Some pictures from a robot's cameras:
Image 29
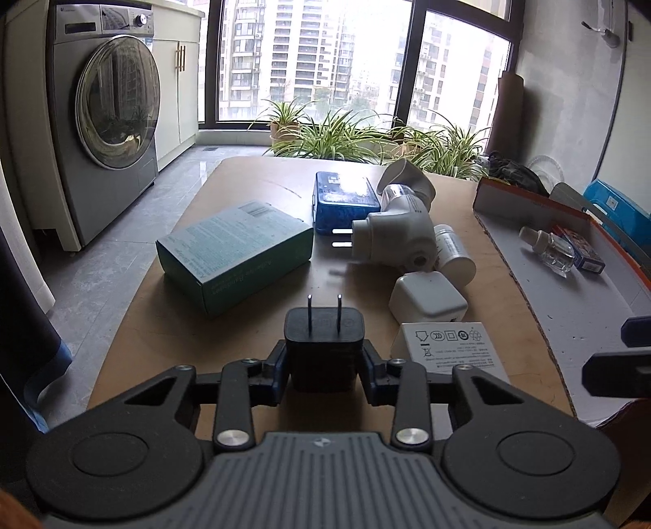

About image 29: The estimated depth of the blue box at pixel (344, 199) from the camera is 26.8 cm.
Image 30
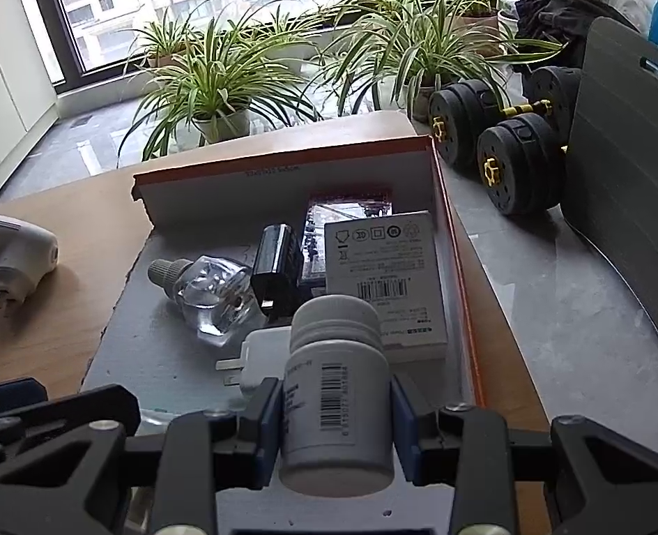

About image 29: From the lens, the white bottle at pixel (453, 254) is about 22.3 cm away.
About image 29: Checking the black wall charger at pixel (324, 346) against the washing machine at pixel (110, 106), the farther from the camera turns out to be the washing machine.
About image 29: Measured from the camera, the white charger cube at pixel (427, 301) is 18.1 cm away.
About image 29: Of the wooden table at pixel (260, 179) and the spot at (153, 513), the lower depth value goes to the spot at (153, 513).
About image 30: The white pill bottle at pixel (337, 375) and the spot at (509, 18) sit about 153.5 cm from each other.
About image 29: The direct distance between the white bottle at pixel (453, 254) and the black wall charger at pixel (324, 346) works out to 14.9 cm.
